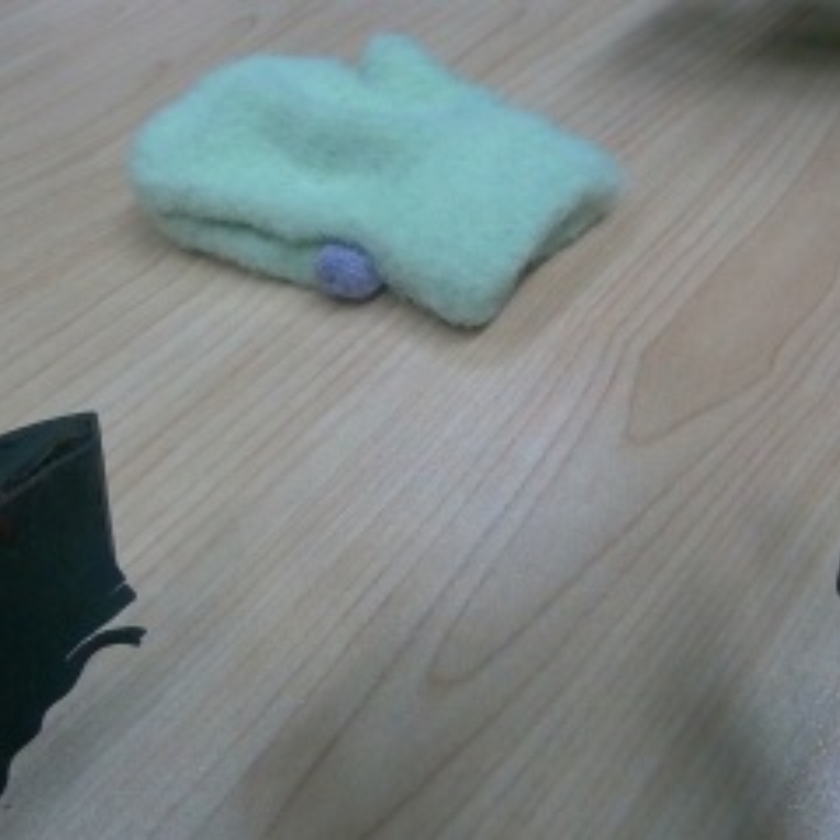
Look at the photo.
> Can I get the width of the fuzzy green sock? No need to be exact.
11 cm.
